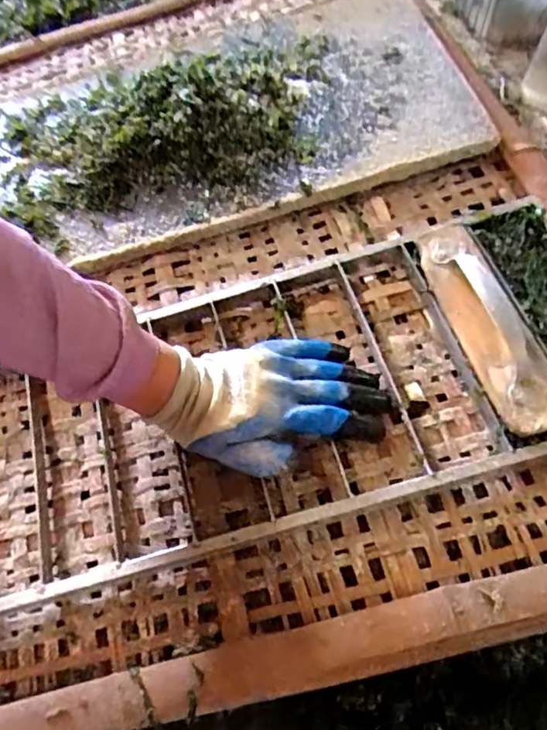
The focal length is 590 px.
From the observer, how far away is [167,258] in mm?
641

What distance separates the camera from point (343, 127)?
688 mm

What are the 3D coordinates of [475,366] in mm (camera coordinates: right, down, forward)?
(164, 3, 490)

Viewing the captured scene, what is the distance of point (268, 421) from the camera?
1.515ft

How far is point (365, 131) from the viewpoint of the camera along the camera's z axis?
0.68 m

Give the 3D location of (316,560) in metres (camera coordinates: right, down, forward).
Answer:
(0.033, 0.154, 0.447)

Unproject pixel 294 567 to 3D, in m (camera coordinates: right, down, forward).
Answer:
(0.016, 0.159, 0.447)

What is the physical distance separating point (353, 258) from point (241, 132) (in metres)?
0.22

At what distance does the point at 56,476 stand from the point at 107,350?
168 mm

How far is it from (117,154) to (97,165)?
2.6 centimetres

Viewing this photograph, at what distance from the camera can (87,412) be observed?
54.5 centimetres

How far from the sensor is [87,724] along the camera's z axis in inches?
15.50

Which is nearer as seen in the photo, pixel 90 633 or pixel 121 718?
pixel 121 718

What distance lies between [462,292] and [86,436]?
0.36m

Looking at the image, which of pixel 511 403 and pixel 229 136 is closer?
pixel 511 403

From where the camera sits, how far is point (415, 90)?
0.71 m

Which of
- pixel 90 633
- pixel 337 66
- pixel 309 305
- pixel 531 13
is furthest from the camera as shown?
pixel 531 13

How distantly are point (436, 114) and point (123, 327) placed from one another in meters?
0.45

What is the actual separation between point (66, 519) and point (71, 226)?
34.5 centimetres

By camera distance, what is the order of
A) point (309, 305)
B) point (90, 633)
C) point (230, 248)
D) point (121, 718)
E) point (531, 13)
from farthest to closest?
point (531, 13) > point (230, 248) > point (309, 305) > point (90, 633) > point (121, 718)

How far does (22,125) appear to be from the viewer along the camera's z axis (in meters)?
0.79

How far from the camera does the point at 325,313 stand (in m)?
0.57

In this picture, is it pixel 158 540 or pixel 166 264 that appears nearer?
pixel 158 540
